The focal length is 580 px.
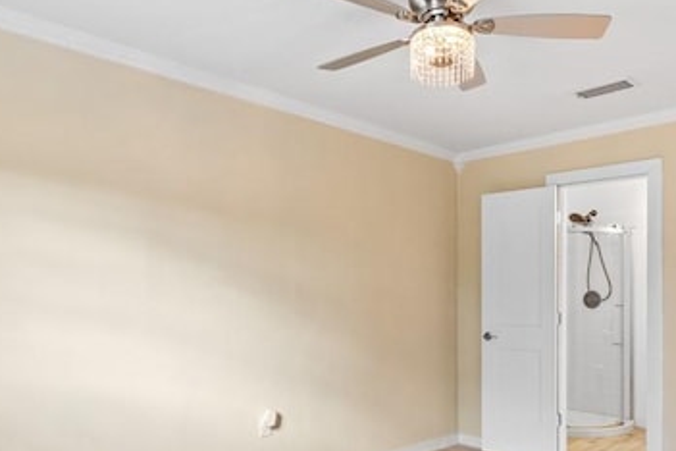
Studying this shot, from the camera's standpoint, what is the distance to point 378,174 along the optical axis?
403 cm

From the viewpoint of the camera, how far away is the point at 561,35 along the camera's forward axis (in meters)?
1.96

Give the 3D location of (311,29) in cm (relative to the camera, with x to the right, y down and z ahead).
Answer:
(-10, -81, 258)

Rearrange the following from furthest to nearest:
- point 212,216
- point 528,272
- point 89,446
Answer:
point 528,272 → point 212,216 → point 89,446

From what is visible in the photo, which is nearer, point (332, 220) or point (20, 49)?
point (20, 49)

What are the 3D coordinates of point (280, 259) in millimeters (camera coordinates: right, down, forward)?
(-320, 207, 3398)

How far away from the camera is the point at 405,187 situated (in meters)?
4.22

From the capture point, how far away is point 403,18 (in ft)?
6.29

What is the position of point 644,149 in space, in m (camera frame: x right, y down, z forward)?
(1.92, -0.47, 3.50)

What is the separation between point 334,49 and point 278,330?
5.11 ft

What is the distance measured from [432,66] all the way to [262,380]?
2.03m

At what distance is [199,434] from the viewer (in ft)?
9.81

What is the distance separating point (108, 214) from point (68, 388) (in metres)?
0.80

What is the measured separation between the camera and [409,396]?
406cm

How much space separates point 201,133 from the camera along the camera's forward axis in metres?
3.18

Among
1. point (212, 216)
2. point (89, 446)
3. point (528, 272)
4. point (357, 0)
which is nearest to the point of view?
point (357, 0)

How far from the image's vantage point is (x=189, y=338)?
3.00 metres

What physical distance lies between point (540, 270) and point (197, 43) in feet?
8.59

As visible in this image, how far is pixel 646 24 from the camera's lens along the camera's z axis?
236cm

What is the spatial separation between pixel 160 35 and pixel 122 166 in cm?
62

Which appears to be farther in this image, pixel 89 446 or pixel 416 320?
pixel 416 320

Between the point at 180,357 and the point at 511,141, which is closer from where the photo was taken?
the point at 180,357

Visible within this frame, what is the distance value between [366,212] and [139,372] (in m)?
1.77
